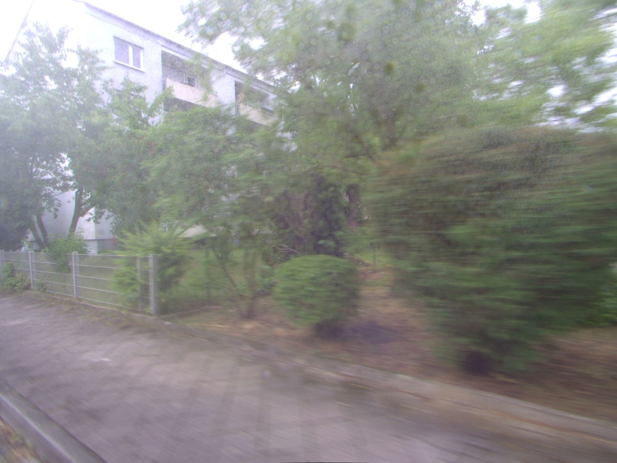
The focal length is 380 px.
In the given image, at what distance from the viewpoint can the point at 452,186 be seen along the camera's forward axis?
258 cm

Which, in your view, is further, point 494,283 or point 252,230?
point 252,230

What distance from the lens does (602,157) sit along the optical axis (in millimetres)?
2323

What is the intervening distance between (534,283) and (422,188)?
954 millimetres

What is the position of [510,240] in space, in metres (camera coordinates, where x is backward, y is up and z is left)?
(-2.34, -0.05, -1.28)

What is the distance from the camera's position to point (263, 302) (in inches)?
257

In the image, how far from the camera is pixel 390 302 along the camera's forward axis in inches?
249

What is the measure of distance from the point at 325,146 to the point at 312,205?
3194 mm

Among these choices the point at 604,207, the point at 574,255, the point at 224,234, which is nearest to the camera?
the point at 604,207

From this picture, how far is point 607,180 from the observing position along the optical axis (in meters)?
2.18

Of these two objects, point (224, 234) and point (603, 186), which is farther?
point (224, 234)

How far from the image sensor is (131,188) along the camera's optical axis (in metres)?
10.1

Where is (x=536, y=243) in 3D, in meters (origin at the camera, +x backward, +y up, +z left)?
(-2.28, -0.07, -1.40)

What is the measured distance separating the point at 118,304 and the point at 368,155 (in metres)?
4.80

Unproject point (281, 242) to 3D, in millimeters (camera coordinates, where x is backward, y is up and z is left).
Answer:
(-9395, -270, 659)

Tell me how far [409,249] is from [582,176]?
4.08 ft

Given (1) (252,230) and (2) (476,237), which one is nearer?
(2) (476,237)

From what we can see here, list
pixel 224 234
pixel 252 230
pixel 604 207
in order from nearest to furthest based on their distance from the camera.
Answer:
pixel 604 207
pixel 224 234
pixel 252 230

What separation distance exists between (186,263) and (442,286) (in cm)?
459

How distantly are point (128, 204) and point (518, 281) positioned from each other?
29.6ft

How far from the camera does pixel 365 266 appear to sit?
11900mm

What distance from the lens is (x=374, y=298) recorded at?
6.75m

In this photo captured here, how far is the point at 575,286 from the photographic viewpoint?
2330 millimetres
